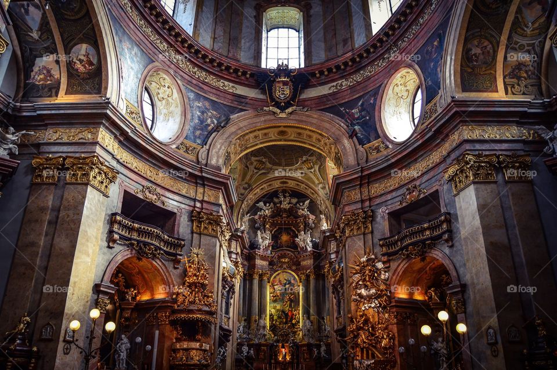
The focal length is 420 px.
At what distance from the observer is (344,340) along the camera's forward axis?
21.0 m

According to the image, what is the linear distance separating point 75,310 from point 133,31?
11053 millimetres

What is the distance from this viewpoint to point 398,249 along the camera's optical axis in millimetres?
15875

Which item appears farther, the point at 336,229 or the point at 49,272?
the point at 336,229

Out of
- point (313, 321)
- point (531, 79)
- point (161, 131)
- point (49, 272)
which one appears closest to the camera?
point (49, 272)

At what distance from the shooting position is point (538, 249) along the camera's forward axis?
12008 mm

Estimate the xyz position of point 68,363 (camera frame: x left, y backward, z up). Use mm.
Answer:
(5730, -11555, -4890)

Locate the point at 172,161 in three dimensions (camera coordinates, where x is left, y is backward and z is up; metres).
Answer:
(4.34, -17.33, 0.96)

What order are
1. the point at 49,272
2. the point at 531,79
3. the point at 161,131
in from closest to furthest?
1. the point at 49,272
2. the point at 531,79
3. the point at 161,131

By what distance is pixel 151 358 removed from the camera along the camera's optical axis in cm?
1532

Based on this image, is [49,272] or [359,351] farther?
[359,351]

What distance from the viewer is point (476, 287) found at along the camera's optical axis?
12.2 metres

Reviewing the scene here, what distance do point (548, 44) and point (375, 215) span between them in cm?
853

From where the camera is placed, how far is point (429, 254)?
577 inches

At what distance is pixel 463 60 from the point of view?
48.3ft

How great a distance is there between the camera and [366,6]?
22.2 metres

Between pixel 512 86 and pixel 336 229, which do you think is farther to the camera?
pixel 336 229

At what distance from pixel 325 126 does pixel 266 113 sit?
319 cm

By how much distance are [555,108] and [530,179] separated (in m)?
2.61

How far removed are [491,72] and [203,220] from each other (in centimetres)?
1226

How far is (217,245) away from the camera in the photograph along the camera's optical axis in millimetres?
18172

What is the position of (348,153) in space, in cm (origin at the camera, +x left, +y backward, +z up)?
(-327, -1978, 145)

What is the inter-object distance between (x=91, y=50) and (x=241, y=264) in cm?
1720
